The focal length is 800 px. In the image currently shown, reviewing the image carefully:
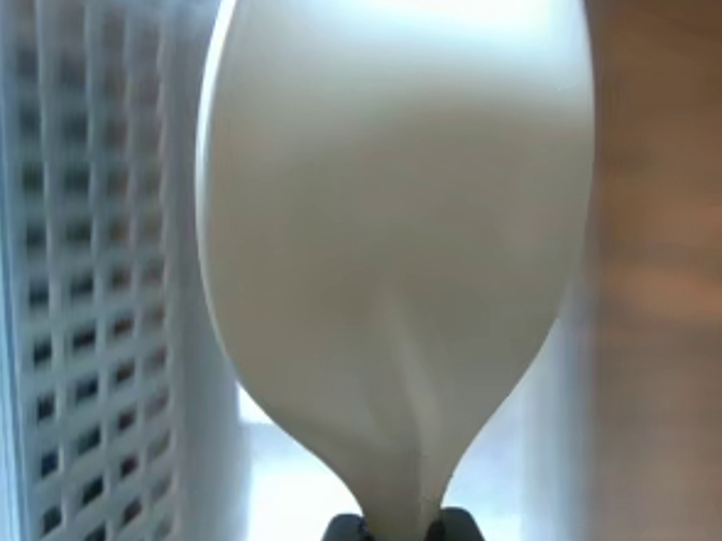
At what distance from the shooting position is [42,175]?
0.190 metres

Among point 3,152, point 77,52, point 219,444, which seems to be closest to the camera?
point 3,152

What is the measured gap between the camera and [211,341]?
257 mm

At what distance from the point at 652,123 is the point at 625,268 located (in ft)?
0.145

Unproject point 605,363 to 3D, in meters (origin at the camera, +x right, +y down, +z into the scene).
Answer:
(0.076, 0.029, 0.244)

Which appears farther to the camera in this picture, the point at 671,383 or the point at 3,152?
the point at 671,383

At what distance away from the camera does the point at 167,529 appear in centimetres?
25.3

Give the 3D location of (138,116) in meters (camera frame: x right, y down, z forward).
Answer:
(-0.067, -0.046, 0.242)

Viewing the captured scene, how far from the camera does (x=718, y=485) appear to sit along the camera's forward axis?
24.1 cm

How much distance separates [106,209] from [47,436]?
2.53 inches

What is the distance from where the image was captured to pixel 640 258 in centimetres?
24.0

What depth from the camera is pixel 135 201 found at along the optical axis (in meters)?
0.239

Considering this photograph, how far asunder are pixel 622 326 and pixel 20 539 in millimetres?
175

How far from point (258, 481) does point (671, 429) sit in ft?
0.436

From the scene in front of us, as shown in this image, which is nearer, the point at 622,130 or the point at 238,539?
the point at 622,130

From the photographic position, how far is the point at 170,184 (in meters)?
0.257

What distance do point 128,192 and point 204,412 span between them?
0.248ft

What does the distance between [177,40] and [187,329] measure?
0.091 metres

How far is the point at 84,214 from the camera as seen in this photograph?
0.210 metres

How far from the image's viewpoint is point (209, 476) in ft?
0.861

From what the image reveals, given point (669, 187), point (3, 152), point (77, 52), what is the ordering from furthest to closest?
point (669, 187) > point (77, 52) > point (3, 152)

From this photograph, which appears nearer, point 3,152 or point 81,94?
point 3,152

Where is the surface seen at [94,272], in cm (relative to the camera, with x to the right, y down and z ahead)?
(-7.1, 0.1, 21.4)
